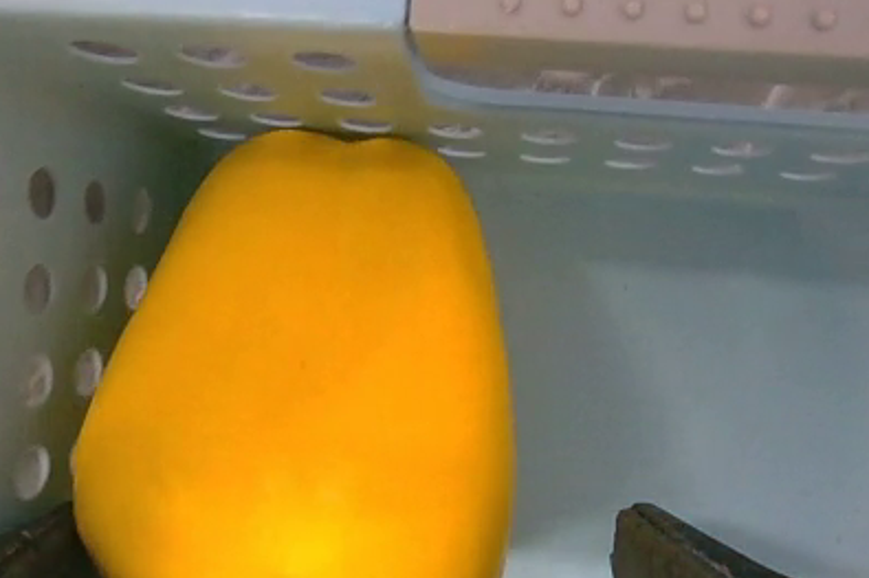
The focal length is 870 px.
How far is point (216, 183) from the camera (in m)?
0.14
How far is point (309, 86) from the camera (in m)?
0.12
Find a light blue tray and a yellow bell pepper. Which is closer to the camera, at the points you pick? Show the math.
Light blue tray: at (795, 328), depth ≈ 17.1 cm
Yellow bell pepper: at (295, 460), depth ≈ 12.1 cm
Depths: 12.1 < 17.1
Closer to the camera: yellow bell pepper
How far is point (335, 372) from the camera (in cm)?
12.3
